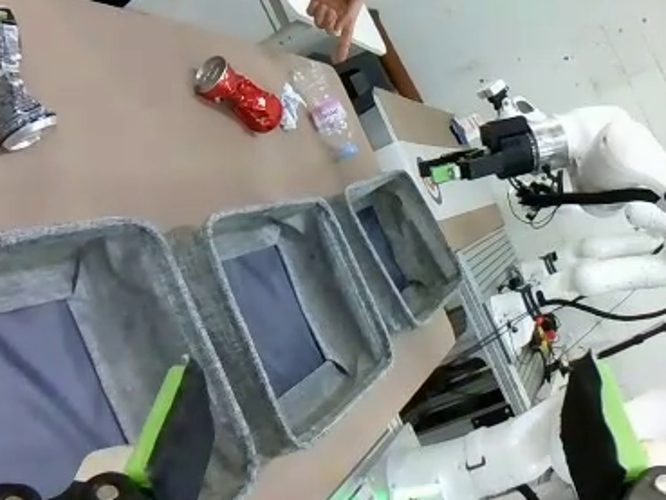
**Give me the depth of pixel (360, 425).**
Roughly 31.6 inches.

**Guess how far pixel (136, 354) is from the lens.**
Roughly 19.8 inches.

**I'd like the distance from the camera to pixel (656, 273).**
Roughly 80.3 inches.

